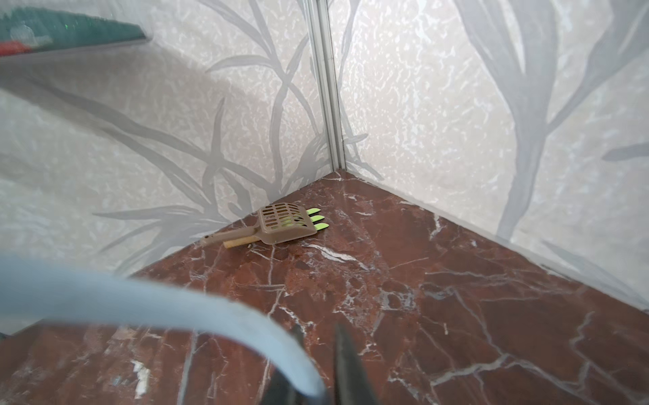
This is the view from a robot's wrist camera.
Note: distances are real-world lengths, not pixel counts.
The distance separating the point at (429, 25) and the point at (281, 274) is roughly 40.4 cm.
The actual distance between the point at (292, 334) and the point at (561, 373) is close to 26.0 cm.
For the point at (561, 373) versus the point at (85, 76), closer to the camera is the point at (561, 373).
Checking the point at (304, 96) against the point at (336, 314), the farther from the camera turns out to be the point at (304, 96).
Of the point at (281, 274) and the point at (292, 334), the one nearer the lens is the point at (292, 334).
